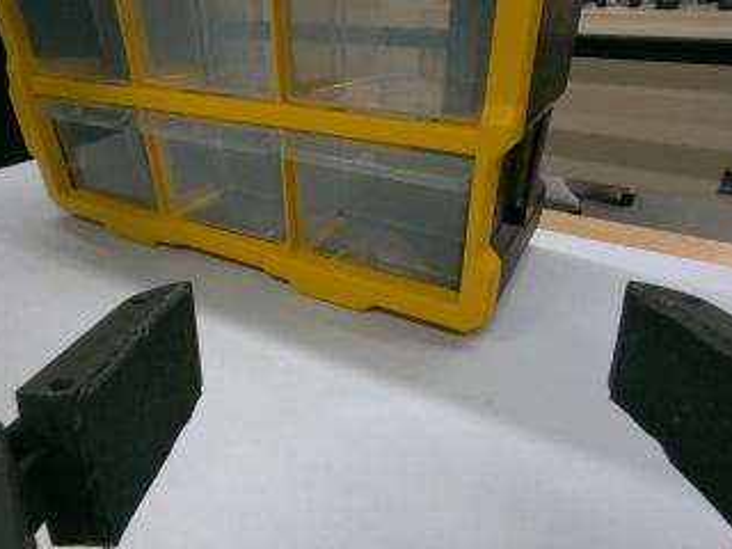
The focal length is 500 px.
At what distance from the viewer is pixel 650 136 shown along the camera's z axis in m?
1.232

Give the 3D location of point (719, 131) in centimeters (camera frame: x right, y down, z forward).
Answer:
(82.9, -33.5, 116.6)

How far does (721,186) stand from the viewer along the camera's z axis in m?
1.216

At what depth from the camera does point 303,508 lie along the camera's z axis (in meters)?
0.195

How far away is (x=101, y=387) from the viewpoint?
0.068m

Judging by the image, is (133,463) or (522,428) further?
(522,428)

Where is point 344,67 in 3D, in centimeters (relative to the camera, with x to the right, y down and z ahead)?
(-1.1, -10.9, 26.0)

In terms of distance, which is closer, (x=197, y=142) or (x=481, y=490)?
(x=481, y=490)

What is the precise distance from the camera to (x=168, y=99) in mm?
321

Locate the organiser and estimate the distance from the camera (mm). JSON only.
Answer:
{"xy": [277, 126], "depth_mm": 289}

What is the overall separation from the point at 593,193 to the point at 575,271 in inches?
75.69

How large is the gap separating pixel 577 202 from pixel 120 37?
1.807m

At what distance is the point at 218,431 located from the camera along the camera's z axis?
0.229 metres

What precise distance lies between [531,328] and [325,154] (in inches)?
6.20

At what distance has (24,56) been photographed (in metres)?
0.374

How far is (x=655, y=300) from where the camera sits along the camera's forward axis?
0.089 metres

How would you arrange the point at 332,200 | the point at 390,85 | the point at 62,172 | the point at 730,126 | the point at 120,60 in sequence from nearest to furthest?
the point at 390,85
the point at 332,200
the point at 120,60
the point at 62,172
the point at 730,126
